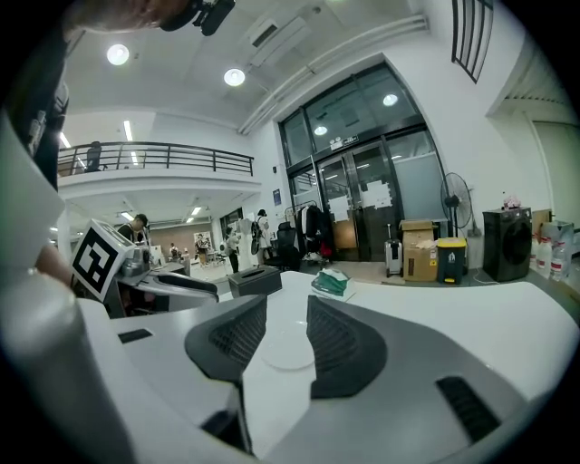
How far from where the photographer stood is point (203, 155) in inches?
126.28

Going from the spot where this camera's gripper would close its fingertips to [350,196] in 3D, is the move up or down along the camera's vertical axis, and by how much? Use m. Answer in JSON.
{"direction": "up", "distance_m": 0.784}

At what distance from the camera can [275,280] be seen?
1.928 ft

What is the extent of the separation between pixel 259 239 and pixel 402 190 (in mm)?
3386

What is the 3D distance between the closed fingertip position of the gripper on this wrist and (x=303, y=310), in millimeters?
381

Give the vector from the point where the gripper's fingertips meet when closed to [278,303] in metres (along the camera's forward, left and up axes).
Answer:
(0.378, 0.037, -0.228)

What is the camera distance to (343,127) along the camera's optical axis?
270.1 centimetres

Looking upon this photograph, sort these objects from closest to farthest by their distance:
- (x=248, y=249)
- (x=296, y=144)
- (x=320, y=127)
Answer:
(x=320, y=127) → (x=296, y=144) → (x=248, y=249)

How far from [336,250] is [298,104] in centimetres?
424.4

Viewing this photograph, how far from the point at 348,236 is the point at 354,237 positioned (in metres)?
0.153

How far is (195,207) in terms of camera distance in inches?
169.19

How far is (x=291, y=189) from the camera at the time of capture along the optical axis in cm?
389.0

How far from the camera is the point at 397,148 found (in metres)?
2.012

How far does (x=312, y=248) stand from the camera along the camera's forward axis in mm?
3253

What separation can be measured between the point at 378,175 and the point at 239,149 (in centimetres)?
424.2

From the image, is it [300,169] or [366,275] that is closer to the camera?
[366,275]

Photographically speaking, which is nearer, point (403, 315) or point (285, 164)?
point (403, 315)

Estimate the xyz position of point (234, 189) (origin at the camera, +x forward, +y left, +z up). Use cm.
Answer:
(375.5, 163.3, 116.2)

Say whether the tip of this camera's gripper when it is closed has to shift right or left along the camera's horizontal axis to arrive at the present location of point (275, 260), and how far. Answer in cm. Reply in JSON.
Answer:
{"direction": "left", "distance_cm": 28.7}

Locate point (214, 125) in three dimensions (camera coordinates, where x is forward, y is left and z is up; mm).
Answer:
(3458, 2454, 3372)

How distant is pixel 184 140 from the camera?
9.159 feet

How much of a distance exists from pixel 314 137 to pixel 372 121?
5.057 ft

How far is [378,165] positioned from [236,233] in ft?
14.729

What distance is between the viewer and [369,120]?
2.259 metres

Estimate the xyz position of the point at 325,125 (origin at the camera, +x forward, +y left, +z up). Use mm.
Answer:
(2991, -925, 2703)

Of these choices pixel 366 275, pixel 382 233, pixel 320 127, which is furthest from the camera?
pixel 320 127
